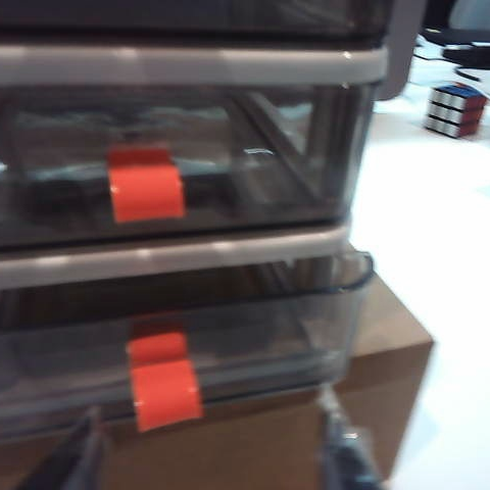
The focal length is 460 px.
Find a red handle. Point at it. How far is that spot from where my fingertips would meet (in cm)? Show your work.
Where the fingertips would meet: pixel (211, 432), depth ≈ 9.5 cm
Red handle: pixel (164, 394), depth ≈ 13.0 cm
Ahead = object depth - fingertip depth = 13.0 - 9.5 = 3.5 cm
Right of the fingertips ≈ -1.6 cm
Down from the fingertips ≈ 0.3 cm
Distance = sqrt(ahead^2 + right^2 + down^2) = sqrt(3.5^2 + (-1.6)^2 + 0.3^2) = 3.9 cm
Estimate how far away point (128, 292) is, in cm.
15.0
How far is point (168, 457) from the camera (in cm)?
18.5
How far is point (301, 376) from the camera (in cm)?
16.6
